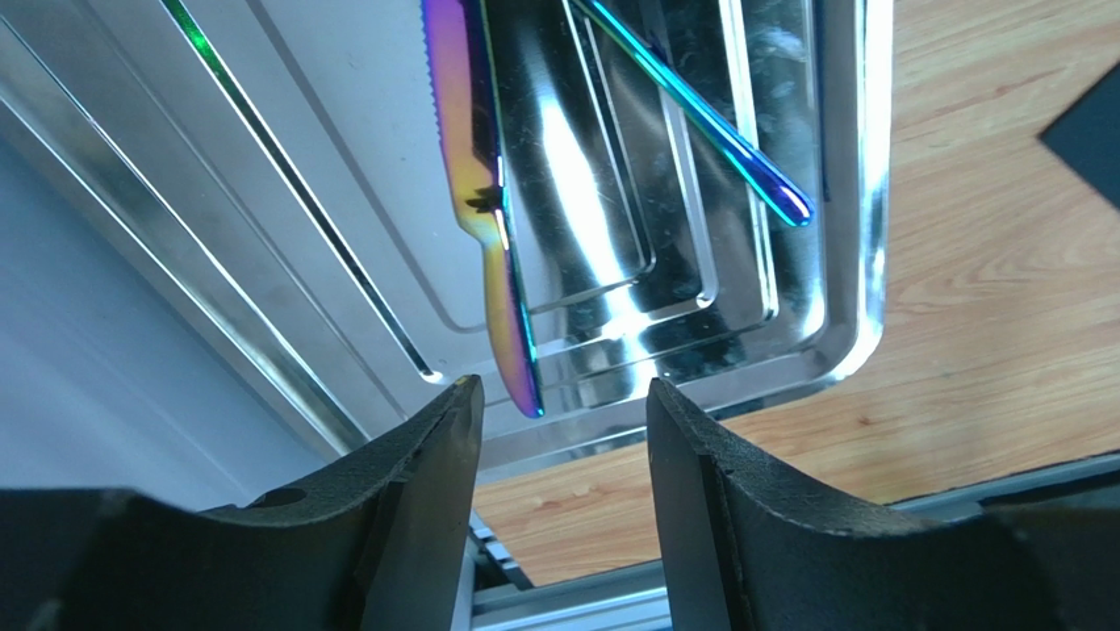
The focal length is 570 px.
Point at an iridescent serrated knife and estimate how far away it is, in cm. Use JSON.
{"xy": [456, 33], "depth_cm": 17.0}
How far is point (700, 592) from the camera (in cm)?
8.8
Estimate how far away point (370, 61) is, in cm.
17.3
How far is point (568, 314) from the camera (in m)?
0.24
